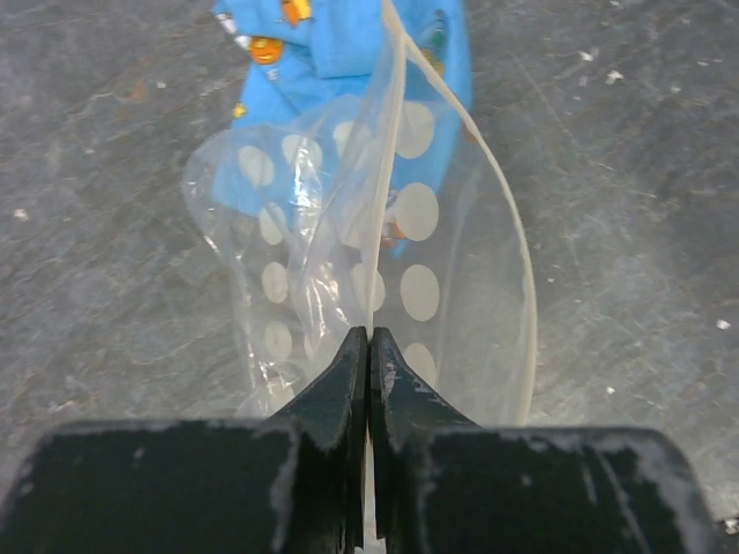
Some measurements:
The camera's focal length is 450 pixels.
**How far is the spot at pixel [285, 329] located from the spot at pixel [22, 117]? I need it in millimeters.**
252 mm

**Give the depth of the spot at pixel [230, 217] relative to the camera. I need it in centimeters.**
32.3 cm

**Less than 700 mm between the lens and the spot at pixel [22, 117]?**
Yes

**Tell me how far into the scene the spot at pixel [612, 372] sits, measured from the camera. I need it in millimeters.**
339 mm

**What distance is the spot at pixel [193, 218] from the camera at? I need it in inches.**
13.1 in

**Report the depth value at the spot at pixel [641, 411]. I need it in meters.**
0.341 m

